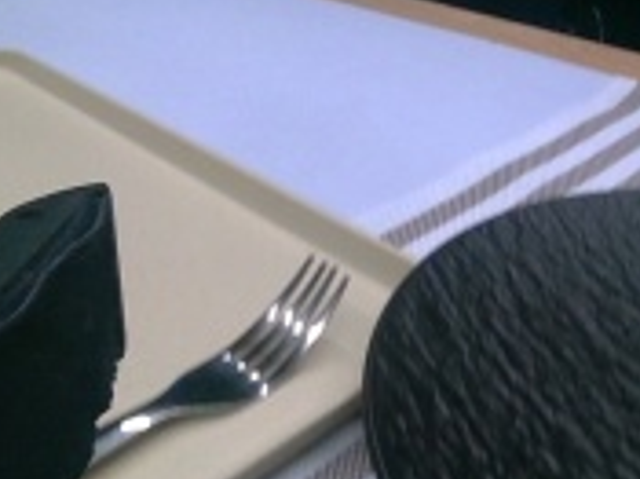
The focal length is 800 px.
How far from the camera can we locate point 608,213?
27.9cm

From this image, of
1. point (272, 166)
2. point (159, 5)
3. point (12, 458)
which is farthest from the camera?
point (159, 5)

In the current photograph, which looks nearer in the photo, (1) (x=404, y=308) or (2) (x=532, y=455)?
(2) (x=532, y=455)

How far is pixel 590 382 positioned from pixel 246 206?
0.16 m

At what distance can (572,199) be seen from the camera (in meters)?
0.28

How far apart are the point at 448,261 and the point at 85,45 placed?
0.37 metres

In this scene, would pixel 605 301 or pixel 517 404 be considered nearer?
pixel 517 404

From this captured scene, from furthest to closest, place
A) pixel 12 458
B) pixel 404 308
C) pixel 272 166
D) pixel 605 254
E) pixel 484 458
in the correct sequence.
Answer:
1. pixel 272 166
2. pixel 605 254
3. pixel 404 308
4. pixel 484 458
5. pixel 12 458

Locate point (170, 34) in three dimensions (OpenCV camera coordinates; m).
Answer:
(-0.103, -0.142, 0.547)

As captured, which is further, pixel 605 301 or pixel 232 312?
pixel 232 312

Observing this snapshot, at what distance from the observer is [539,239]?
10.63 inches

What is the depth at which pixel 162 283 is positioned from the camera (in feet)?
0.95

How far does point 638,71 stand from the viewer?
0.50 meters

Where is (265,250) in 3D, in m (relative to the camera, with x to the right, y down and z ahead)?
(-0.020, 0.004, 0.305)

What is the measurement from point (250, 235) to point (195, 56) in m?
0.23

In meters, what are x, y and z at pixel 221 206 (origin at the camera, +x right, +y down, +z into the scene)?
(-0.041, -0.014, 0.335)

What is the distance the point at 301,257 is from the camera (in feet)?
0.99

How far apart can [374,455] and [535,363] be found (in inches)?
2.46

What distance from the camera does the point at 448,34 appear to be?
527mm

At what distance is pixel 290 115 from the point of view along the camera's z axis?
16.53 inches

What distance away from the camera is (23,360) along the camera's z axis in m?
0.07

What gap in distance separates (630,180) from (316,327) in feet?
0.55

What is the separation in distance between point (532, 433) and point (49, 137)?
0.29 m
